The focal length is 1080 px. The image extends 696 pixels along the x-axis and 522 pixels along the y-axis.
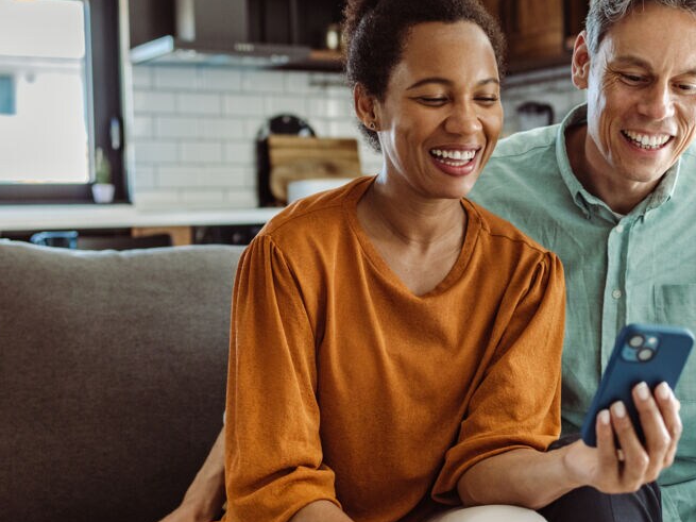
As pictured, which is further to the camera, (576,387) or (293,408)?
(576,387)

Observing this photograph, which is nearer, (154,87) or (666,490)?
(666,490)

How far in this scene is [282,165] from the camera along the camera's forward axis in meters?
5.42

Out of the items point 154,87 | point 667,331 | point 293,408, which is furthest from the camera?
point 154,87

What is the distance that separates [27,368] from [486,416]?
77 cm

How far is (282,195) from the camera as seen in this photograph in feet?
17.7

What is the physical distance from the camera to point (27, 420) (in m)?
1.71

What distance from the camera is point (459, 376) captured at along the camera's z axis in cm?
140

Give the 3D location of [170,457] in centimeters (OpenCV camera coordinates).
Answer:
(-28, 31, 175)

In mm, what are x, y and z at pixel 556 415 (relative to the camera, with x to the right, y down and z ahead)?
(282, 208, 1448)

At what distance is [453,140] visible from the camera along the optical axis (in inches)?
53.6

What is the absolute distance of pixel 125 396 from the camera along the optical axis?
1.75 metres

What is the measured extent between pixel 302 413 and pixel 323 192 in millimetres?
335

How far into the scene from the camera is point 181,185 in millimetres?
5354

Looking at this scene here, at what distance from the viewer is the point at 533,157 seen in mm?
1750

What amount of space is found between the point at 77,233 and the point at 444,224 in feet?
10.2

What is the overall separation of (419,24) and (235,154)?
4146 millimetres

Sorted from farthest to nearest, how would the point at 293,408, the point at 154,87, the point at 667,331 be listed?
the point at 154,87 > the point at 293,408 > the point at 667,331

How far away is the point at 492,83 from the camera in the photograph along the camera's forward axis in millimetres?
1395

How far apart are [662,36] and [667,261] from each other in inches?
13.6

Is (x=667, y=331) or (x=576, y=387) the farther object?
(x=576, y=387)

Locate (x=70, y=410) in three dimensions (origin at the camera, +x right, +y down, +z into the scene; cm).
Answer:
(-43, 23, 172)

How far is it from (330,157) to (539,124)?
1106 millimetres
